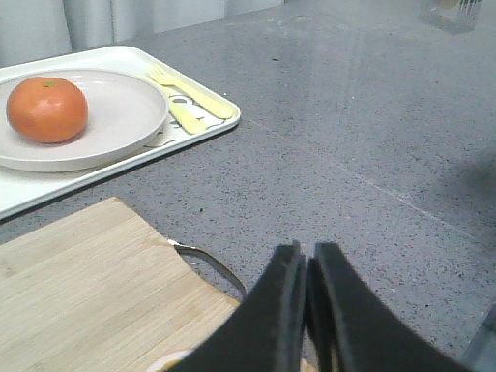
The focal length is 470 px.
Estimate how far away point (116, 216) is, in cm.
39.2
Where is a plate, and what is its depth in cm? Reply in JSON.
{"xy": [128, 108], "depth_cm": 56.6}
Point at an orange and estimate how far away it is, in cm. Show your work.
Position in the image: (46, 108)
Endpoints: (47, 77), (47, 141)
Apparent size = 141 − 77 = 64 px
Physical size ≈ 6.3 cm
Depth = focal length × physical size / apparent size = 470 × 6.3 / 64 = 46.3 cm
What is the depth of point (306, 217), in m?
0.441
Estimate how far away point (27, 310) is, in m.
0.312
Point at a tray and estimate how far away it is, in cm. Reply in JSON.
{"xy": [20, 190], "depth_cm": 42.5}
